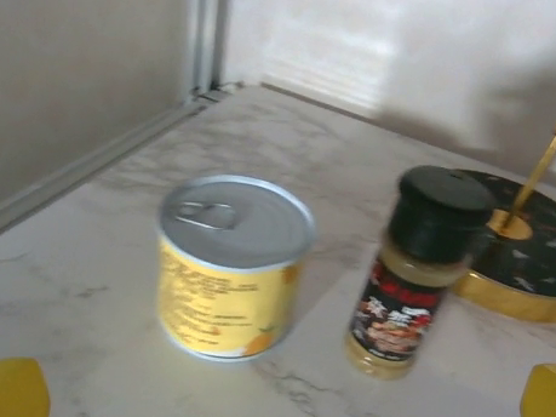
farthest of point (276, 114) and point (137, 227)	Point (276, 114).
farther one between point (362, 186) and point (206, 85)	Point (206, 85).
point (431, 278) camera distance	200 millimeters.
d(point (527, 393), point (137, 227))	256 millimeters.
